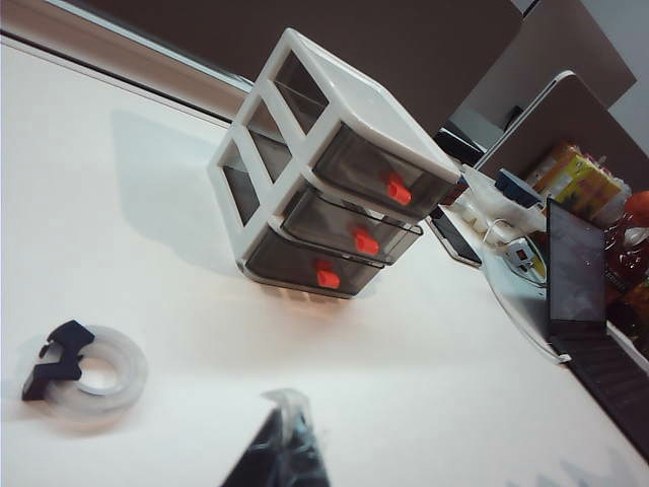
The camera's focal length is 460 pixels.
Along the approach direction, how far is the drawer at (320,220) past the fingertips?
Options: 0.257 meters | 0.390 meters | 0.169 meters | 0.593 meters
0.257 meters
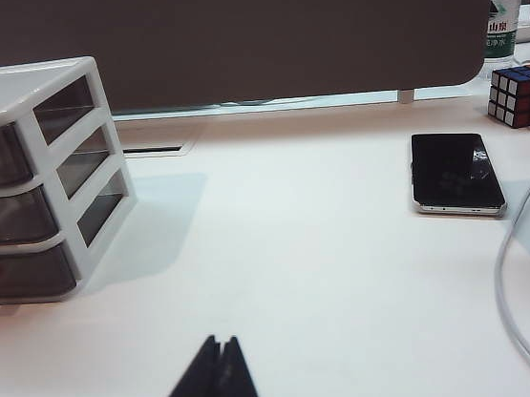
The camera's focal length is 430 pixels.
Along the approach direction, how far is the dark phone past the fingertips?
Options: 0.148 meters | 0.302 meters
0.302 meters
